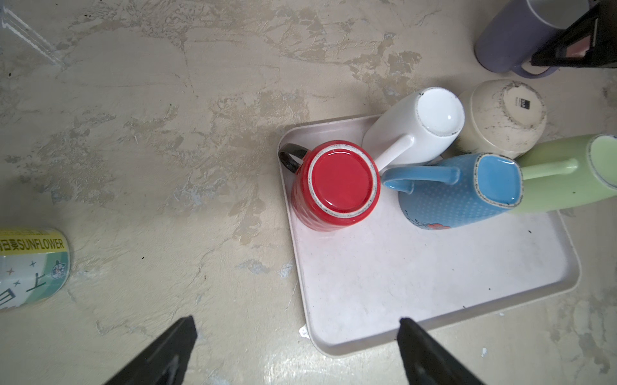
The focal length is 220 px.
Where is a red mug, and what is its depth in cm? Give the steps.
Position in the image: (336, 186)
Edges: (321, 144), (347, 226)
Span in pixels = √((347 - 321)² + (226 - 144)²) = 86 px
True span ≈ 7.6 cm
Depth = focal length × true span / span in pixels = 220 × 7.6 / 86 = 19.4 cm
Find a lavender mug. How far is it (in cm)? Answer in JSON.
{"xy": [507, 40], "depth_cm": 30.9}
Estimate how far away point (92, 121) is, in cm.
28.1
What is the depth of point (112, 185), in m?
0.271
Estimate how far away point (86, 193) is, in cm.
26.7
